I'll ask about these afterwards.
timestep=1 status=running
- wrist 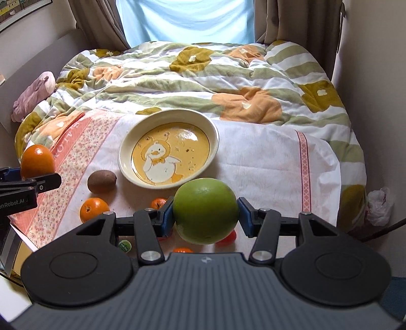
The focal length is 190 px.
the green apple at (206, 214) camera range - 11.0 centimetres
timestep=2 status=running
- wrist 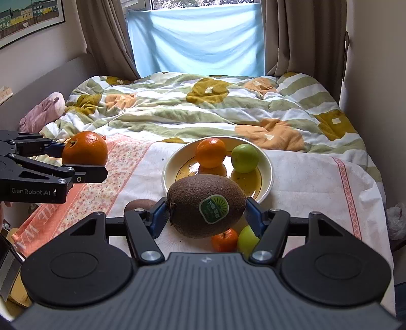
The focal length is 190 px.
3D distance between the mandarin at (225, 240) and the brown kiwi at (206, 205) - 15.4 centimetres
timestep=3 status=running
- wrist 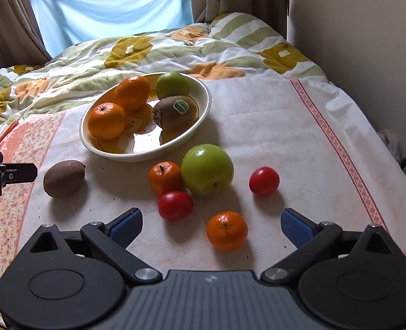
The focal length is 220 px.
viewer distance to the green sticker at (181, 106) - 27.4 centimetres
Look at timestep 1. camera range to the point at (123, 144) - 36.1 centimetres
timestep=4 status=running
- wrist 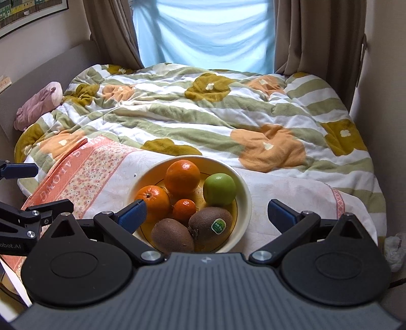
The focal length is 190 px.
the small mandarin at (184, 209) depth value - 26.5 centimetres
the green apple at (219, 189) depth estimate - 27.2 centimetres
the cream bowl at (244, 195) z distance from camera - 28.2 centimetres
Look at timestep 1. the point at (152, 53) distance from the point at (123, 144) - 104.0 centimetres
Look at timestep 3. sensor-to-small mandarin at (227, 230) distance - 18.2 centimetres
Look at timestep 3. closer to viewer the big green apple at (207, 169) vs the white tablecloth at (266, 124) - the big green apple
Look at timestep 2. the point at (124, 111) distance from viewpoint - 101.8 centimetres
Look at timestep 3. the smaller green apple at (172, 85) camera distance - 30.7 centimetres
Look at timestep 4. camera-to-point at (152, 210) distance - 26.0 centimetres
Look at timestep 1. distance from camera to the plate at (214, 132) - 35.2 centimetres
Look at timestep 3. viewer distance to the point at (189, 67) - 77.5 centimetres
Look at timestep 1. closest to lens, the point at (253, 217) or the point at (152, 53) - the point at (253, 217)
